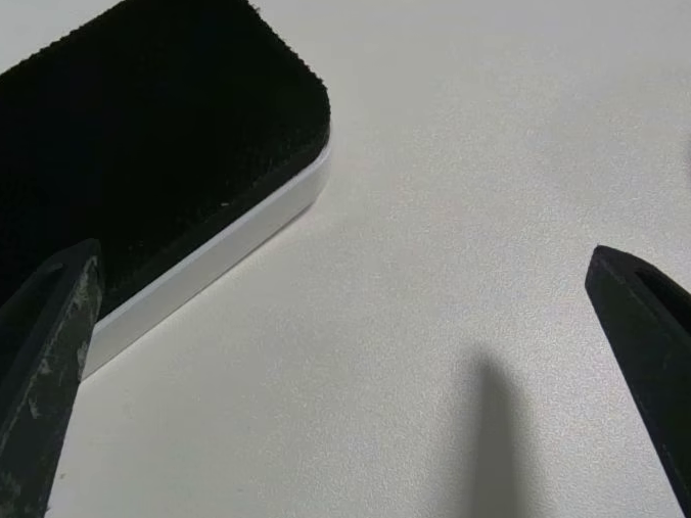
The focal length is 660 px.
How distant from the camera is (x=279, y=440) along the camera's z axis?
140 mm

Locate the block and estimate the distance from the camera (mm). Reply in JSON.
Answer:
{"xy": [2, 199], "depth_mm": 127}

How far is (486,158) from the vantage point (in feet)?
0.570

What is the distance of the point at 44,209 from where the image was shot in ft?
0.417

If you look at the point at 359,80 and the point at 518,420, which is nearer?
the point at 518,420

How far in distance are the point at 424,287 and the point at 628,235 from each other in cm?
5.3

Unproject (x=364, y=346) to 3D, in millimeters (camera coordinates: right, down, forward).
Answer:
(4, 20, 150)

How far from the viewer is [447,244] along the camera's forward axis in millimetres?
163

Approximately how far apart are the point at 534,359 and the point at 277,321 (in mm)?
59

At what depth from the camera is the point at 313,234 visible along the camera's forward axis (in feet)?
0.528

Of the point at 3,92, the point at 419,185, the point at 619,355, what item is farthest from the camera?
the point at 419,185

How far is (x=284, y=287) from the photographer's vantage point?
0.155 meters

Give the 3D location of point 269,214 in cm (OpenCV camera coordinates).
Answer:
(-1.7, -1.0, 14.7)

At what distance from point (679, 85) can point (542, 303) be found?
8.0cm

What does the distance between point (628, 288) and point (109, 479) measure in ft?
0.347

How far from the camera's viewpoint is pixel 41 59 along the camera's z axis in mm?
140

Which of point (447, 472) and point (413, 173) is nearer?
point (447, 472)

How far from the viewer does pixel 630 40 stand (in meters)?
0.195
